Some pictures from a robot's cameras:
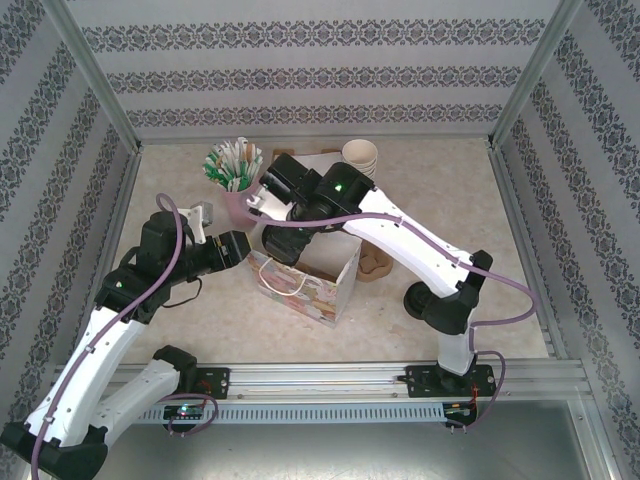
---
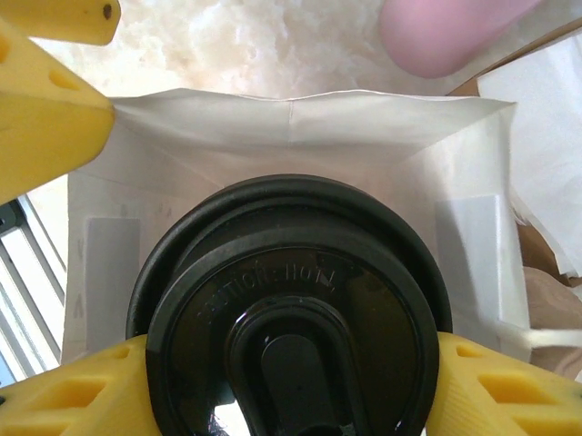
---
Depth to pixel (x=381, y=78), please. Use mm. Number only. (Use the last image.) 359
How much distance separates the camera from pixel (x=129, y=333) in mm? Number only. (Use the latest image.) 93
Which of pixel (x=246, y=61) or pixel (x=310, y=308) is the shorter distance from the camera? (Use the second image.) pixel (x=310, y=308)
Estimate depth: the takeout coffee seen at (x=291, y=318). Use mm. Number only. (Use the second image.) 78
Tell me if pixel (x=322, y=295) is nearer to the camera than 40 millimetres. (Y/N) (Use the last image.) N
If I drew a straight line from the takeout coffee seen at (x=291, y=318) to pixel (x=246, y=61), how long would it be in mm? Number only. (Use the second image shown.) 332
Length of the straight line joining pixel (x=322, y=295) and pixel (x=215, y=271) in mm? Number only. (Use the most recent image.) 24
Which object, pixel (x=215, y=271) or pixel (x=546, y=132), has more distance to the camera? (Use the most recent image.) pixel (x=546, y=132)
